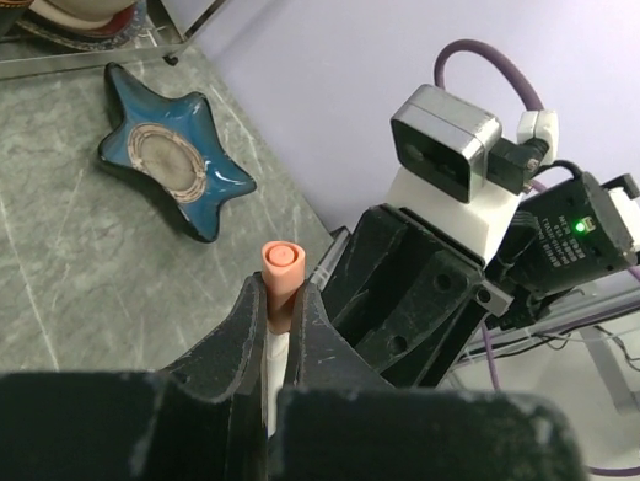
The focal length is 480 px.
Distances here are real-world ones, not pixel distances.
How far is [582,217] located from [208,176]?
0.446 m

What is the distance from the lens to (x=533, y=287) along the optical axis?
273 mm

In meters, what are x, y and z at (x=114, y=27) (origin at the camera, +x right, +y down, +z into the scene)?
(-0.228, -0.236, 0.520)

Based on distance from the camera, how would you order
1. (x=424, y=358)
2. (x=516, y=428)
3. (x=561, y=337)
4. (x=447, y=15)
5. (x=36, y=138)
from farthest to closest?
(x=561, y=337), (x=447, y=15), (x=36, y=138), (x=424, y=358), (x=516, y=428)

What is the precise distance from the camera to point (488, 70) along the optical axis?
0.669 metres

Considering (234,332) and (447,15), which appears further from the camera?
(447,15)

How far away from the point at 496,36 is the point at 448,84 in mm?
86

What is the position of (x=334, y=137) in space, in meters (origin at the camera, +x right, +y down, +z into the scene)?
(0.024, -0.168, 0.782)

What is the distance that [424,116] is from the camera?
200 millimetres

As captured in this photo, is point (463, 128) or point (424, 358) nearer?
point (463, 128)

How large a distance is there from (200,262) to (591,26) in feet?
1.867

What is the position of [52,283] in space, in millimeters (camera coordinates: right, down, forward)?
(-222, 35, 391)

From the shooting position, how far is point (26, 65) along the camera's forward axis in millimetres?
438

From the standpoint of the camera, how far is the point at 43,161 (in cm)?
43.3

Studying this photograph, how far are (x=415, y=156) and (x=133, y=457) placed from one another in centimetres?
20.2

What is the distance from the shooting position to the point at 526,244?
265 millimetres

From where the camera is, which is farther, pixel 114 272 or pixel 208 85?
pixel 208 85

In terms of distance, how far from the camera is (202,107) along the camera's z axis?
602mm

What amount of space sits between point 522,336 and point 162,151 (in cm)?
62.2

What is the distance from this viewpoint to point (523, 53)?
0.649 m

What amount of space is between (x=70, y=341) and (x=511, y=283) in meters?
0.334

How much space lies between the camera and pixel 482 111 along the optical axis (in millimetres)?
194

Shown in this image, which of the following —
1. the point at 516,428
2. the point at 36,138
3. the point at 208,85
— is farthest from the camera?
the point at 208,85
